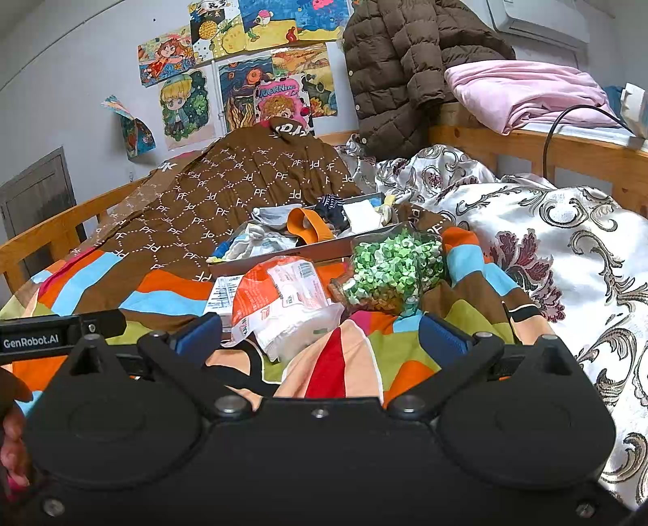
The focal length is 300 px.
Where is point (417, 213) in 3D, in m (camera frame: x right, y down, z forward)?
(0.193, -0.074, 0.590)

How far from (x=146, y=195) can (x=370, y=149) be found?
0.857m

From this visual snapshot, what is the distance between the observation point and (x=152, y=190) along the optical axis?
3.378 ft

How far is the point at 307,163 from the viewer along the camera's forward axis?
90.7 centimetres

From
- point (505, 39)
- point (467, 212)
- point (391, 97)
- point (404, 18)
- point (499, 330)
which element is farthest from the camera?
point (505, 39)

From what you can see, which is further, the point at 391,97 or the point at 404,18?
the point at 391,97

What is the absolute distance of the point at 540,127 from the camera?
52.7 cm

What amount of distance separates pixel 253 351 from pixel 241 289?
98 millimetres

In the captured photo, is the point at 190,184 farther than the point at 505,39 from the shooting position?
No

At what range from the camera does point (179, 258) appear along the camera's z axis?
620 millimetres

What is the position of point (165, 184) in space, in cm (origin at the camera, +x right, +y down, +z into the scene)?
(-65.3, -27.4, 111.5)

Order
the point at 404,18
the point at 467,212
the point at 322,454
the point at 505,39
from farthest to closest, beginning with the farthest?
the point at 505,39
the point at 404,18
the point at 467,212
the point at 322,454

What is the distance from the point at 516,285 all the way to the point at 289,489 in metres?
0.443

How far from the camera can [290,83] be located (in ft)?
4.161

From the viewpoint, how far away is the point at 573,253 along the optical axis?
311mm

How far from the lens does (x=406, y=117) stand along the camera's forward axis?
2.972 ft

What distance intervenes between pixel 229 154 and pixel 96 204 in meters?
0.507

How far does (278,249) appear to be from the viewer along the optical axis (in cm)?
57.2

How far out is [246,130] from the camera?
1.104 m

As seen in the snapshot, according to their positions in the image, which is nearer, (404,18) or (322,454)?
(322,454)

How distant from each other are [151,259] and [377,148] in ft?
2.720

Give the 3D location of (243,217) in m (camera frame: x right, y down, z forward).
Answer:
(-0.220, -0.090, 0.816)

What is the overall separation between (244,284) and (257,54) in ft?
4.101
